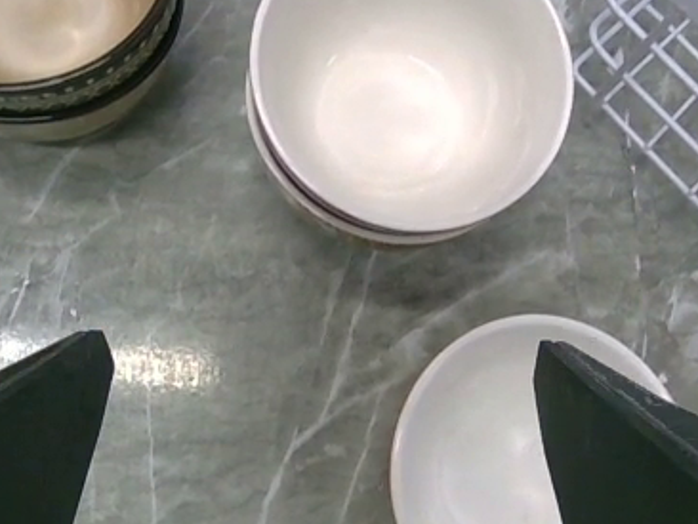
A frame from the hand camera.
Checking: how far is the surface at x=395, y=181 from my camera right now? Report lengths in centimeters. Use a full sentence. The surface at x=395, y=181 sits 30.7 cm from the camera.
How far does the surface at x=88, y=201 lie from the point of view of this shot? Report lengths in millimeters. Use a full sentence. In camera coordinates, the surface at x=88, y=201 has a depth of 318 mm.
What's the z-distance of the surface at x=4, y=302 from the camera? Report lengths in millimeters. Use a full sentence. Looking through the camera, the surface at x=4, y=302 is about 300 mm away.
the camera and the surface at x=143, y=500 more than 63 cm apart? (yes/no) No.
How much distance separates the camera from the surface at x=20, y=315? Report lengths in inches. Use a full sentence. The surface at x=20, y=315 sits 11.8 in from the camera.
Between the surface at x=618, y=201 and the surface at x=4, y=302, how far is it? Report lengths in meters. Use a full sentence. From the surface at x=4, y=302 to the surface at x=618, y=201 it is 0.284 m.
